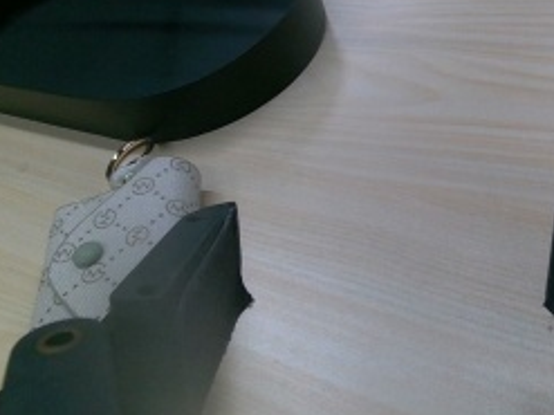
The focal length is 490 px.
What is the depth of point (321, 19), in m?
0.26
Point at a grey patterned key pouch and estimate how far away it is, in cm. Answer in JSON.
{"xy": [108, 227], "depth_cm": 17.9}
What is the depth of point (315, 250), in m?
0.19
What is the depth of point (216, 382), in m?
0.16
